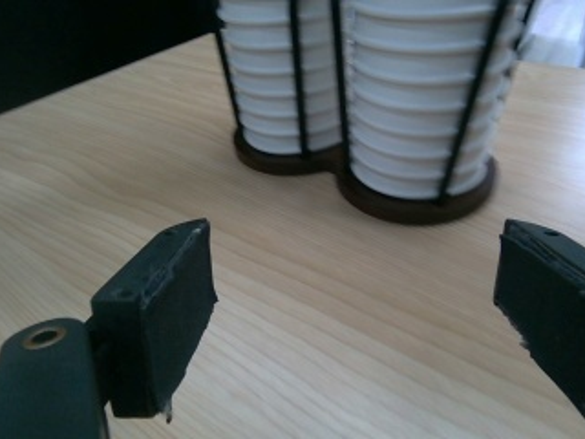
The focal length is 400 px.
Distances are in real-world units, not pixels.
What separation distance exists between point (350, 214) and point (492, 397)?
5.10 inches

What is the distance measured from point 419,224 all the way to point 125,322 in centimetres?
19.8

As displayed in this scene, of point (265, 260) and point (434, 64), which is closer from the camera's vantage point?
point (434, 64)

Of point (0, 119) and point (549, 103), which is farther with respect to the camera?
point (0, 119)

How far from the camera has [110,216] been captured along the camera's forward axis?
28.0 centimetres

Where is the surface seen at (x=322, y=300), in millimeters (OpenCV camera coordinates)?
(16, 42, 203)

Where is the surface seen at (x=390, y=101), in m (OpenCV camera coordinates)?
(0.051, -0.061, 0.202)

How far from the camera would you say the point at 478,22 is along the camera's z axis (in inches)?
6.60

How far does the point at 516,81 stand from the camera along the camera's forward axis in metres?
0.374

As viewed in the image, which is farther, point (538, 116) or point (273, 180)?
point (538, 116)

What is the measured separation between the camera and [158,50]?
130.2 centimetres

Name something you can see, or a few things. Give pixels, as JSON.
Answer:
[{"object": "wire holder", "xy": [362, 172]}]

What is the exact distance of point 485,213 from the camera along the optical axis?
0.778 ft

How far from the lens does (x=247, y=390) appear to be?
172mm

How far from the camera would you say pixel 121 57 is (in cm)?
122.3

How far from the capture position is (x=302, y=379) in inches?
6.78

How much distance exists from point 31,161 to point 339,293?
0.988 feet

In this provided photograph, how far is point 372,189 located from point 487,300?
0.095 m
